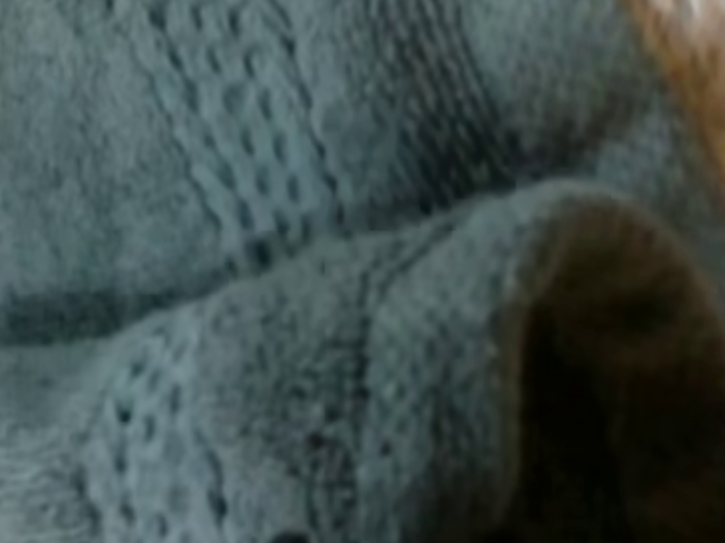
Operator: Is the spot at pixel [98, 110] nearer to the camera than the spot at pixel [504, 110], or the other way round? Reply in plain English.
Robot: The spot at pixel [504, 110] is the nearer one.
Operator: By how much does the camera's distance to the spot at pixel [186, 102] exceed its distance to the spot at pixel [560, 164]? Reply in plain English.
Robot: The spot at pixel [186, 102] is farther by 2.6 cm.
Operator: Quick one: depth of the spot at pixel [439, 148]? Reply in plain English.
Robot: Estimated at 12.7 cm.
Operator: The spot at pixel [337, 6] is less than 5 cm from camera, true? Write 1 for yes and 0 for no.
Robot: 0
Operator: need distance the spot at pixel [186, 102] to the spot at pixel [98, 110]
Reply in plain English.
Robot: They're about 1.4 cm apart.
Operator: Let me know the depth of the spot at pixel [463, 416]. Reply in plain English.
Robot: Estimated at 9.3 cm.
